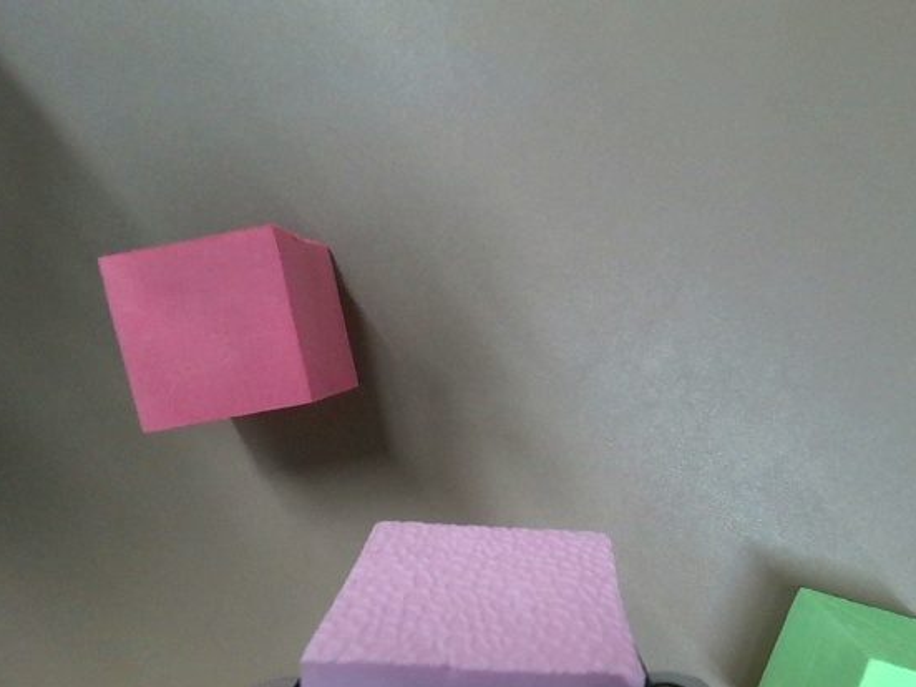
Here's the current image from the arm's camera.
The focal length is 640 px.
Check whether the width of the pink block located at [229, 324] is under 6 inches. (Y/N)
Y

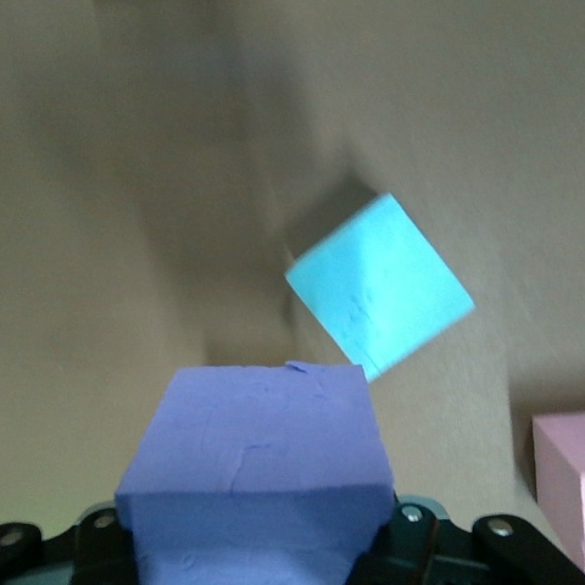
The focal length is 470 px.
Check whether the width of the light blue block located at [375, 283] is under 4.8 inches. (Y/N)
Y

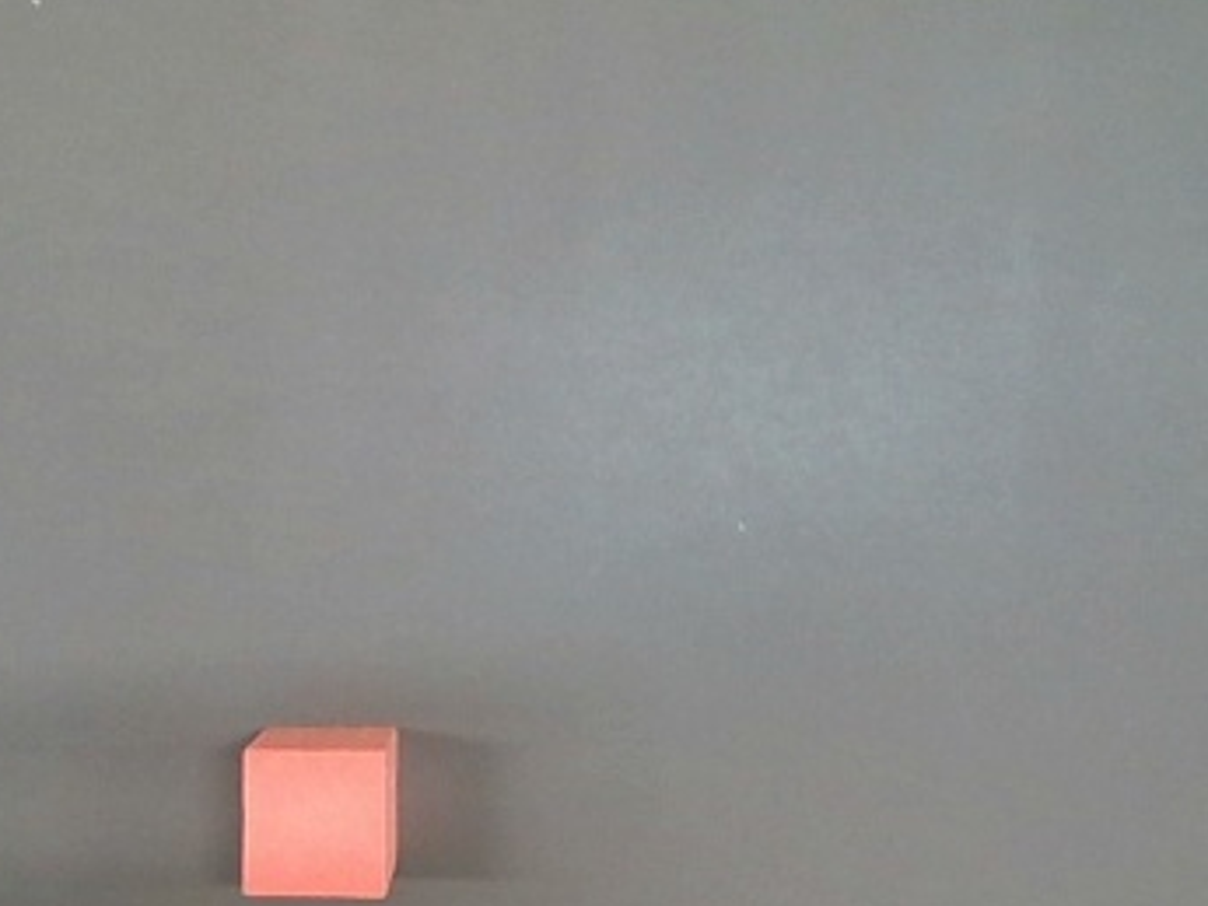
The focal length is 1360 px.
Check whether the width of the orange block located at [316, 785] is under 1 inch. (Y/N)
N

